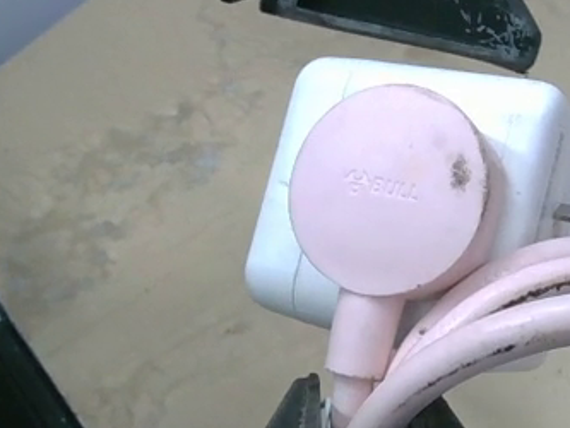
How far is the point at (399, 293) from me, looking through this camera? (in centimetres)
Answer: Roughly 12.1 cm.
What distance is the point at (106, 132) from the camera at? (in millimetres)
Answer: Roughly 527 mm.
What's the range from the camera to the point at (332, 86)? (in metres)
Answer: Roughly 0.154 m.
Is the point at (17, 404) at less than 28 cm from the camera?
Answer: No.
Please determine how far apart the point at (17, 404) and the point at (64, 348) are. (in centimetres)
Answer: Roughly 4.0 cm.
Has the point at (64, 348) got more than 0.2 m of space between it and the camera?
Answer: Yes.
